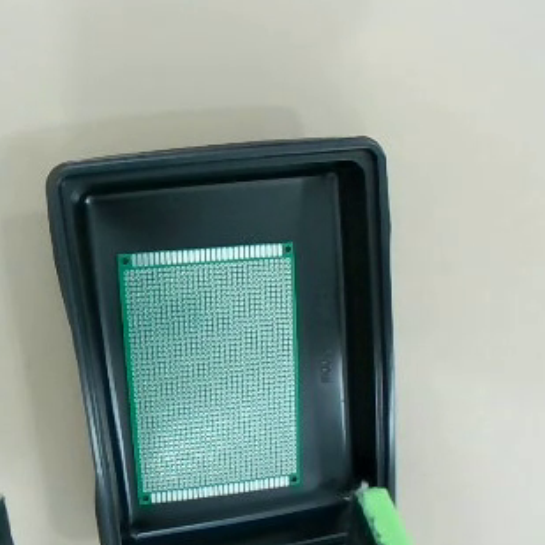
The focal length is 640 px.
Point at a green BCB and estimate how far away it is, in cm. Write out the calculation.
Position in the image: (212, 374)
Edge pixels: (205, 249), (222, 494)
Apparent span = sqrt((222 - 205)**2 + (494 - 249)**2) = 246 px
True span ~ 11.8 cm
Depth = focal length * true span / apparent span = 640 * 11.8 / 246 = 30.7 cm
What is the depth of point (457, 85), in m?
0.28
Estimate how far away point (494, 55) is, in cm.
28.5
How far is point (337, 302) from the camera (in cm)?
28.9
